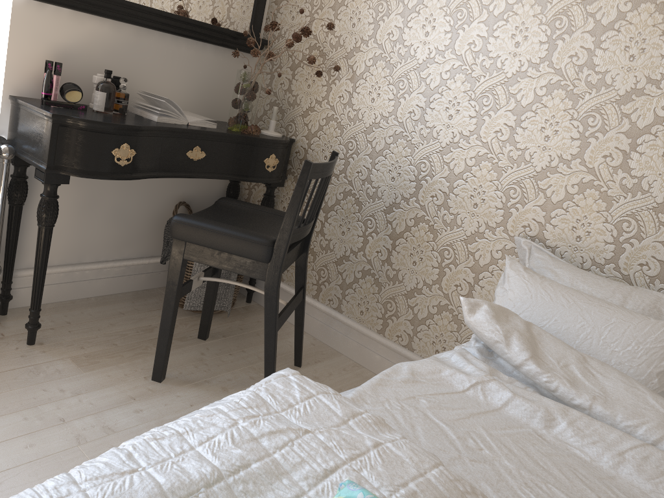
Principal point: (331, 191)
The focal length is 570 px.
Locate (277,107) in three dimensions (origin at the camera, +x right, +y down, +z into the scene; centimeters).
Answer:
(-24, -38, 259)

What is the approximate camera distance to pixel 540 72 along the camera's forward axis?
6.27ft

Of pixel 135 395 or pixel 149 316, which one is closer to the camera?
pixel 135 395

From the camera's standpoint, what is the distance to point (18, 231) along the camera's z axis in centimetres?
212

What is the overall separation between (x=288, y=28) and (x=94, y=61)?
2.91 ft

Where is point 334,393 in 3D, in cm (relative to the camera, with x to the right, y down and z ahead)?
(1, 37, 106)

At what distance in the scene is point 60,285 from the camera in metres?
2.35

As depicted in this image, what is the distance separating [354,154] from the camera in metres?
2.42

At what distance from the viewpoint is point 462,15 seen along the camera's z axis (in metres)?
2.10

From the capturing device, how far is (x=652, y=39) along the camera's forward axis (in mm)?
1699

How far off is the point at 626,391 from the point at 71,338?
1.81 meters

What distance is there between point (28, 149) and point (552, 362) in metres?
1.74

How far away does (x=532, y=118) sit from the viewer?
1.93 m

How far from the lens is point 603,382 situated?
1.32 m

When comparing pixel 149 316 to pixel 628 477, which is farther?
pixel 149 316

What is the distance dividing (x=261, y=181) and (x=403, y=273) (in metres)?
0.71

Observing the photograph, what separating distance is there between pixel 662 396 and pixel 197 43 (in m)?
2.14

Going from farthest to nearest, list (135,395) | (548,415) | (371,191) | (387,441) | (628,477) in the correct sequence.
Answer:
(371,191) → (135,395) → (548,415) → (628,477) → (387,441)

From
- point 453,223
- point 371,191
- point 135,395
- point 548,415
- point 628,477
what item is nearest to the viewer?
point 628,477

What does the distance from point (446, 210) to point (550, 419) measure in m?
1.02

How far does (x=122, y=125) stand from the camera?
190cm

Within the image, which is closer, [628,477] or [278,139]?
[628,477]

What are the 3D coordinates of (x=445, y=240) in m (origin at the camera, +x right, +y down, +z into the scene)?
(0.43, 0.19, 2.14)
